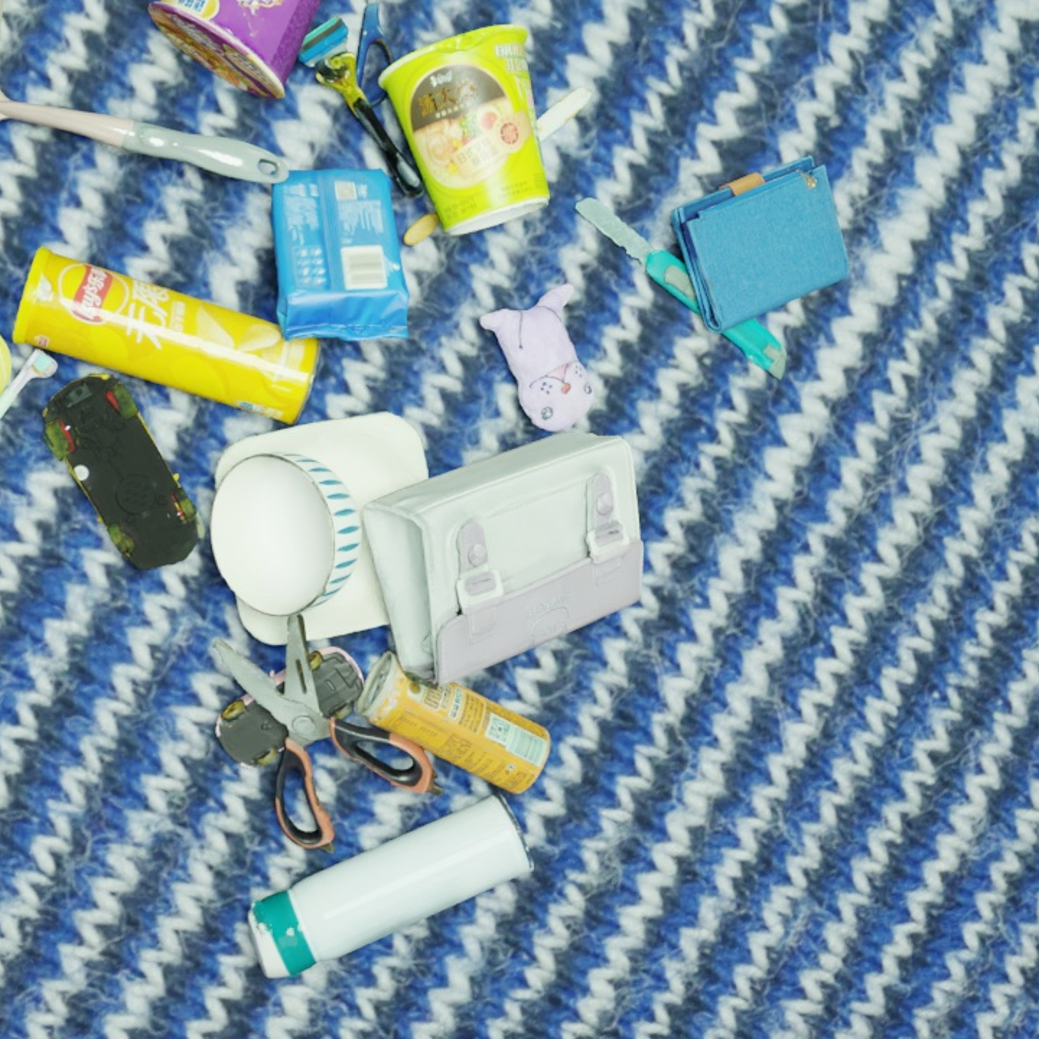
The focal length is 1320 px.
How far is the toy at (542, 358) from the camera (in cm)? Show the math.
Edges: (525, 309), (571, 428)
Physical span across the line of sight: about 9.9 cm
Span in the image = sqrt((571 - 525)^2 + (428 - 309)^2) = 128 px
Depth = focal length * physical span / span in the image = 1320 * 9.9 / 128 = 102.1 cm
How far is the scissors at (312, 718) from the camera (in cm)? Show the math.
Edges: (294, 614), (422, 793)
Physical span across the line of sight: about 16.6 cm
Span in the image = sqrt((422 - 294)^2 + (793 - 614)^2) = 220 px
Depth = focal length * physical span / span in the image = 1320 * 16.6 / 220 = 99.6 cm
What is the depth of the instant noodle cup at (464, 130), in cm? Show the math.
Edges: (447, 38), (511, 220)
Physical span across the line of sight: about 13.9 cm
Span in the image = sqrt((511 - 447)^2 + (220 - 38)^2) = 193 px
Depth = focal length * physical span / span in the image = 1320 * 13.9 / 193 = 95.1 cm
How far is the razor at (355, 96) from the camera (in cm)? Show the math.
Edges: (366, 4), (418, 195)
Physical span across the line of sight: about 14.6 cm
Span in the image = sqrt((418 - 366)^2 + (195 - 4)^2) = 198 px
Depth = focal length * physical span / span in the image = 1320 * 14.6 / 198 = 97.3 cm
